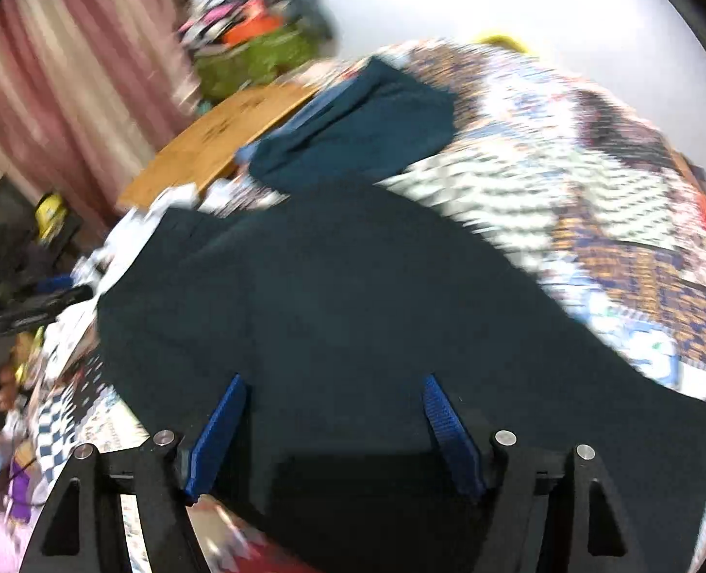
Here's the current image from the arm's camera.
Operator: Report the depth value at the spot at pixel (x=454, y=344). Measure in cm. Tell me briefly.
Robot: The depth is 12.8 cm.
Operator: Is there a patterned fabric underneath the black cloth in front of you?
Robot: Yes, a patchwork-style one.
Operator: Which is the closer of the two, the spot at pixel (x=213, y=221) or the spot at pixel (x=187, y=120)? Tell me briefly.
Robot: The spot at pixel (x=213, y=221), I think.
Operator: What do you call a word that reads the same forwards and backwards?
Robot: A palindrome
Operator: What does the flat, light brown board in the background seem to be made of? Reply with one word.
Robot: Wood
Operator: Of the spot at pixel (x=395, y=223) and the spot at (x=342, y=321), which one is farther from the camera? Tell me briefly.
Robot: That's the spot at pixel (x=395, y=223).
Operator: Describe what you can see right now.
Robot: A large black cloth lies over a multicoloured patchwork-patterned fabric between my two blue-padded gripper fingers, with a smaller dark teal cloth, a wooden board and a striped curtain behind it.
